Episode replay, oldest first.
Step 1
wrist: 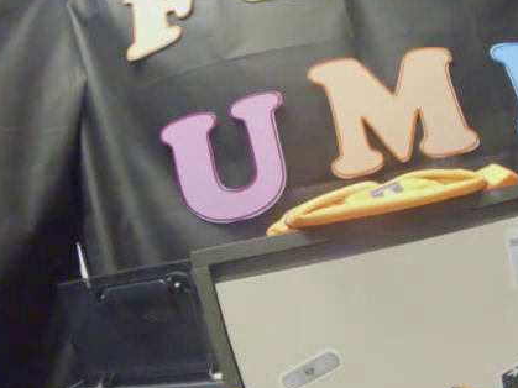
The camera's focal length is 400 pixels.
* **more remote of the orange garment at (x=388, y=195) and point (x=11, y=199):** Point (x=11, y=199).
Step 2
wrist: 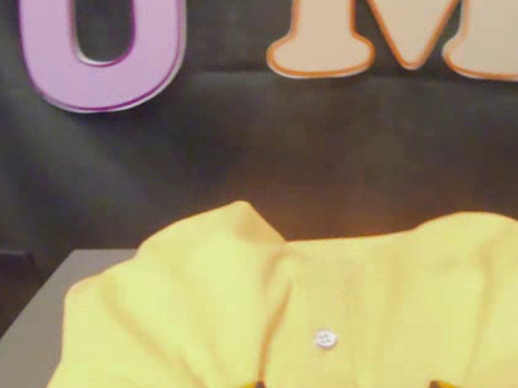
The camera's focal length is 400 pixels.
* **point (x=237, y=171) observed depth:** 500 mm.
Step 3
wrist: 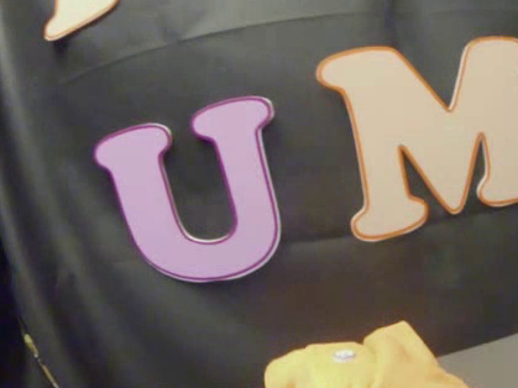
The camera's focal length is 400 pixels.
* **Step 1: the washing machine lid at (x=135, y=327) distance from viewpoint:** 642 mm.
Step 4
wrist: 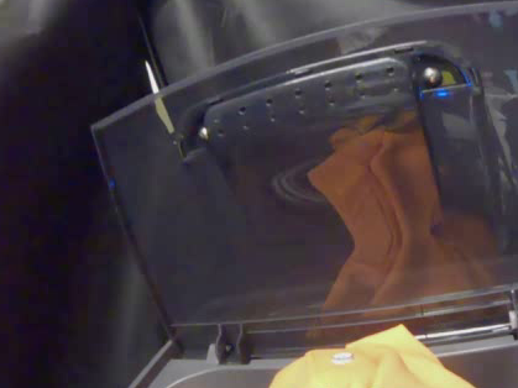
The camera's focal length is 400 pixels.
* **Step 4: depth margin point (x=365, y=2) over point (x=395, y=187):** 195 mm.
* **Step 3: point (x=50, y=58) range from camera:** 615 mm.
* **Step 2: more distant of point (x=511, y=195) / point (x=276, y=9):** Point (x=511, y=195).
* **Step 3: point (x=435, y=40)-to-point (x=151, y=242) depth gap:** 120 mm.
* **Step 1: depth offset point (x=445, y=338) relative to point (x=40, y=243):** -445 mm.
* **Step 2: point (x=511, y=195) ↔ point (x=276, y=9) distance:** 405 mm.
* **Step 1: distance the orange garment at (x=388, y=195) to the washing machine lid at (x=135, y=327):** 530 mm.
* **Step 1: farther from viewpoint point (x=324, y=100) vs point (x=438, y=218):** Point (x=324, y=100).
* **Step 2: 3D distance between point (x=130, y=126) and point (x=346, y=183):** 286 mm.
